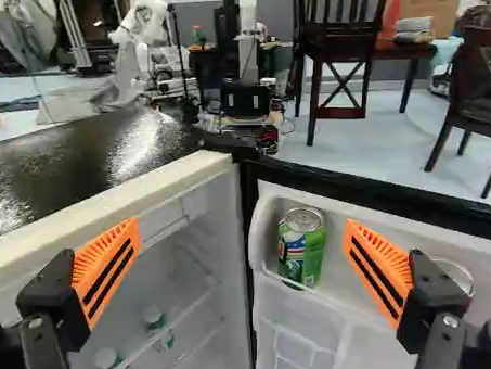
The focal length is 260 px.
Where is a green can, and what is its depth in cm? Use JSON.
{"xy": [300, 229], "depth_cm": 33.6}
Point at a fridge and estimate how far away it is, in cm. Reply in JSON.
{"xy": [317, 351], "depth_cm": 42.7}
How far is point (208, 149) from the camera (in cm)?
41.9
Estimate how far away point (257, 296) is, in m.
0.445
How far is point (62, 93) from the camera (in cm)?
368.4
